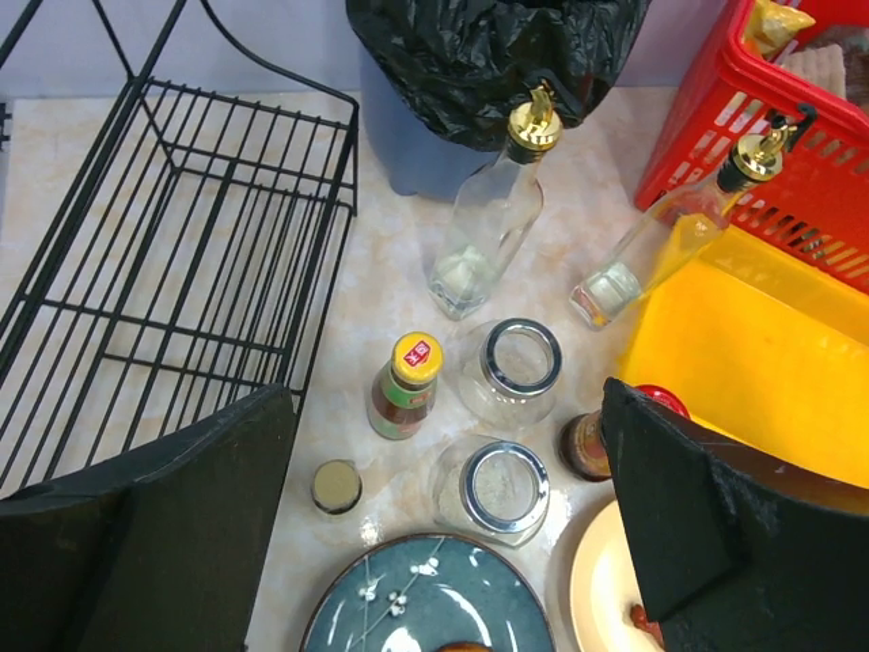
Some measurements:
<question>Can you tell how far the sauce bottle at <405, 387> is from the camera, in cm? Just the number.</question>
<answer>36.2</answer>
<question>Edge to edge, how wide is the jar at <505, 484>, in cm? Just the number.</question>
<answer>9.5</answer>
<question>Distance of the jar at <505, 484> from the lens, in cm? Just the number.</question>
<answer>41.0</answer>
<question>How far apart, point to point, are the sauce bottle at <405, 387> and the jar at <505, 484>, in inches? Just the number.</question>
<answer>4.7</answer>
